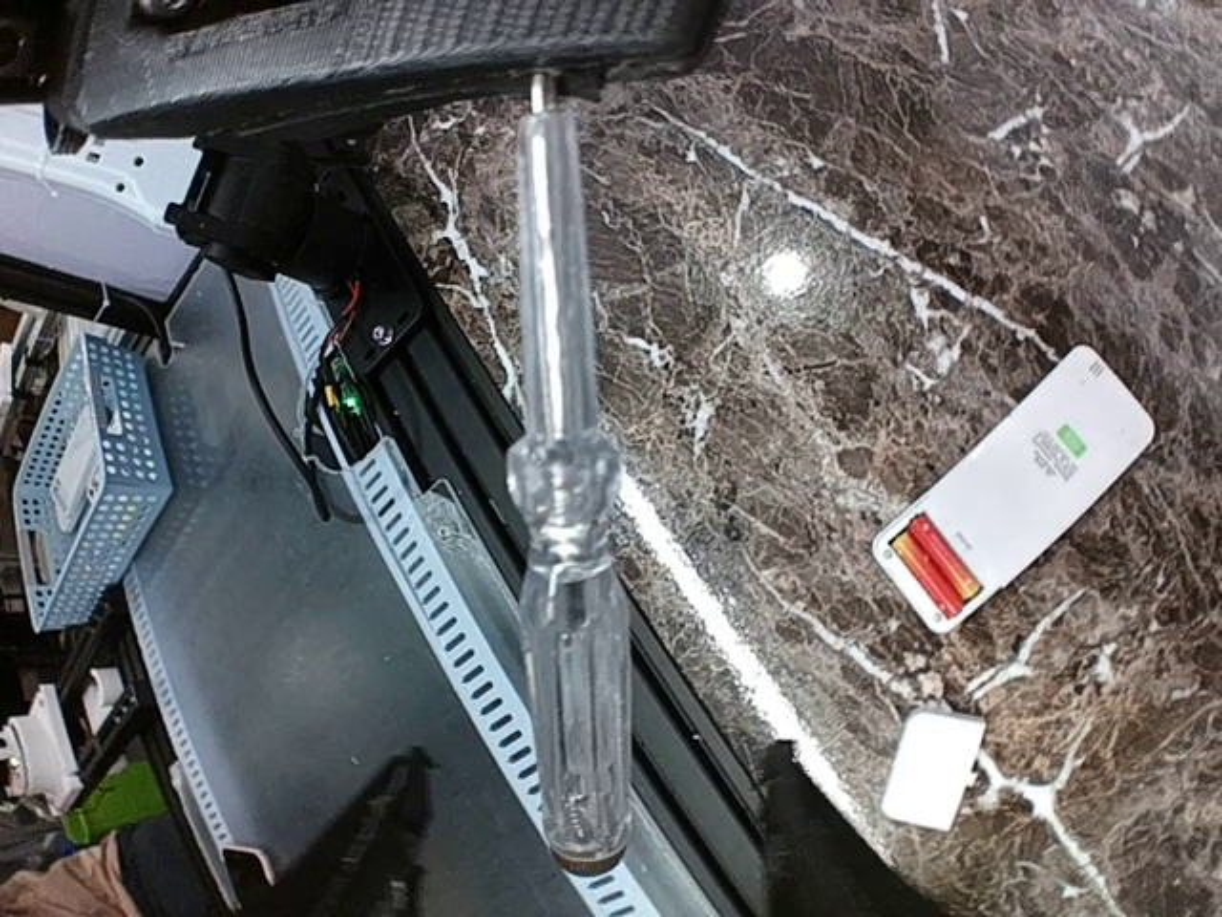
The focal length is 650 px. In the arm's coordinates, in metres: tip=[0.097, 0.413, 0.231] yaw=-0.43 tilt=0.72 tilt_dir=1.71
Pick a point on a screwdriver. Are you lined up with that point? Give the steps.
Screwdriver: pixel (562, 467)
Spot straight below the gripper: (595, 791)
Gap right in the picture ≈ 0.010 m, ignoring height (the point only appears left of the landing spot because of the viewpoint)
Gap up in the picture ≈ 0.048 m
Picture right, in the arm's axes = (cos(yaw), sin(yaw)) = (cos(-0.43), sin(-0.43)) = (0.909, -0.417)
Picture up, in the arm's axes = (-sin(yaw), cos(yaw)) = (0.417, 0.909)
Move = gap right * picture right + gap up * picture up = 0.010 * (0.909, -0.417) + 0.048 * (0.417, 0.909) = (0.029, 0.039) m
Goal = tip + move = (0.097, 0.413) + (0.029, 0.039) = (0.126, 0.452) m
Distance to move = sqrt(0.029^2 + 0.039^2) = 0.049 m
Lined up (within 0.02 m)? 0.049 >= 0.02, so no
